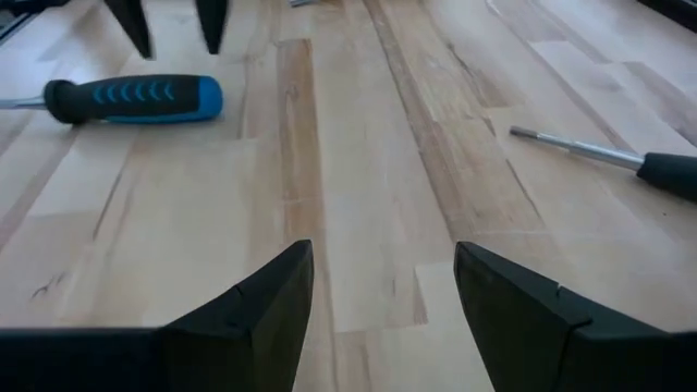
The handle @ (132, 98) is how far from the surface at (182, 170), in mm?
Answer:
about 67 mm
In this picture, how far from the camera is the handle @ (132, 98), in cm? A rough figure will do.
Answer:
about 25 cm
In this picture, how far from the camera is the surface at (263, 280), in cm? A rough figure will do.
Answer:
about 8 cm
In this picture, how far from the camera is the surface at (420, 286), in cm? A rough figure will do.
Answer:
about 18 cm
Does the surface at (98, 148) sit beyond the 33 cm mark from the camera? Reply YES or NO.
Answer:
NO
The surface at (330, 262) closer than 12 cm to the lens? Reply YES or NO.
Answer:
NO
